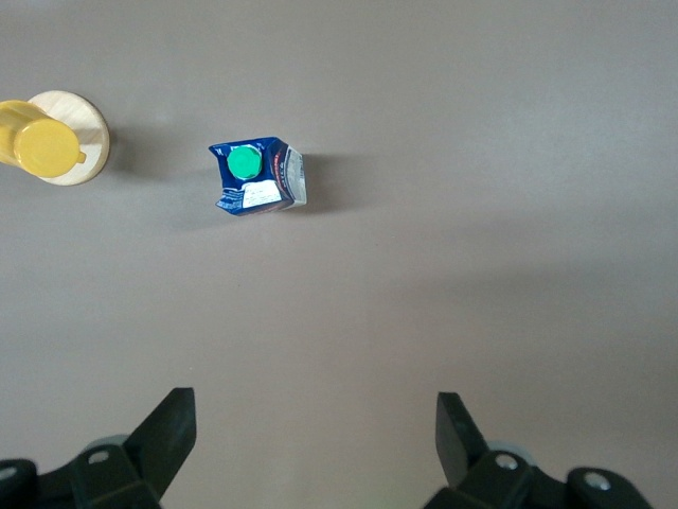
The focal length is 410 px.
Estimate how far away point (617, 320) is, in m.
0.622
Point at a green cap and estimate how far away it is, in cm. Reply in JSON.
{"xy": [244, 159], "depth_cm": 40.1}
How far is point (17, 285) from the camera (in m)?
0.626
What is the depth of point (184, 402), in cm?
14.1
